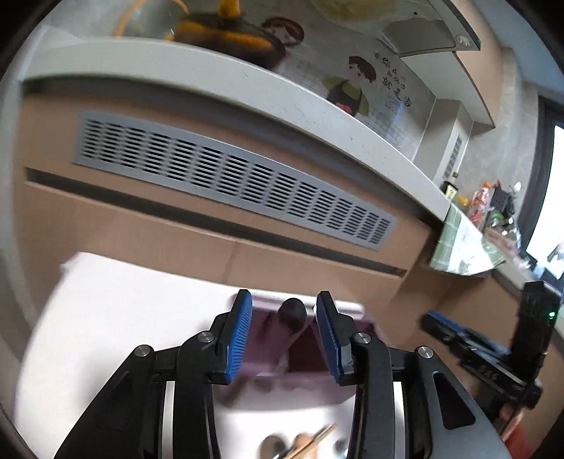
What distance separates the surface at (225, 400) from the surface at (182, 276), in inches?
Approx. 8.7 inches

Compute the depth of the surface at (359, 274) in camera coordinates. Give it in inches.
Approx. 17.7 inches

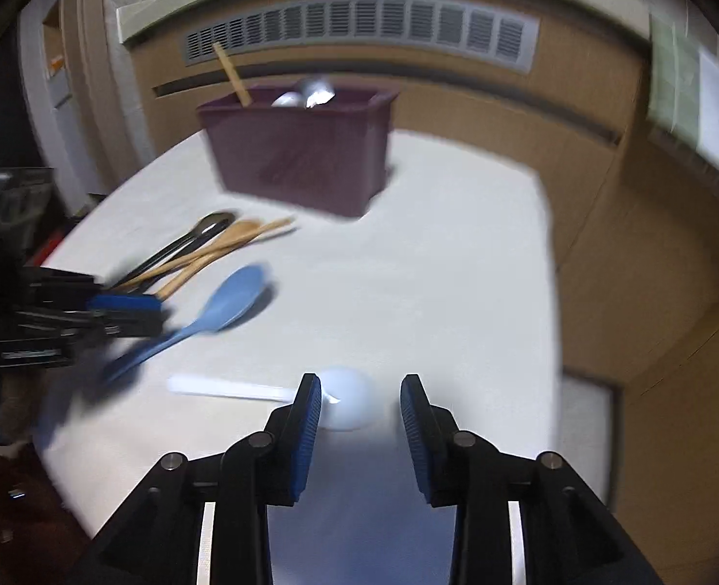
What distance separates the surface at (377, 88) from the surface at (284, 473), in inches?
Approx. 11.0 inches

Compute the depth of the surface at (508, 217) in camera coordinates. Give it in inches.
Approx. 10.7 inches

